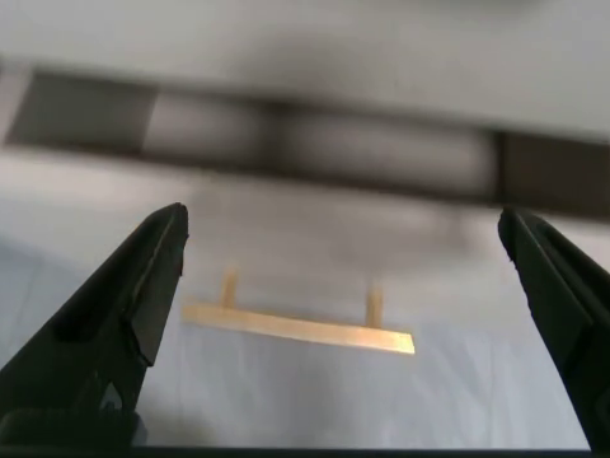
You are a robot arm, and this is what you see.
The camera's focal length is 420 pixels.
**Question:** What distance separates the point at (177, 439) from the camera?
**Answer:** 65.5 centimetres.

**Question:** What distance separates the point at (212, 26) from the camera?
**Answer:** 15.3 centimetres.

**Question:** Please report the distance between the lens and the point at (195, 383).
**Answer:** 68.8 centimetres.

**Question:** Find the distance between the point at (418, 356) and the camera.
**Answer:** 68.7 centimetres.

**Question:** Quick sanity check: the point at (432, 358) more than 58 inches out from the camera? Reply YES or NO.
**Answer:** NO.

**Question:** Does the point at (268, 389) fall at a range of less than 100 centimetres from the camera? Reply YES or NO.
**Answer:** YES.

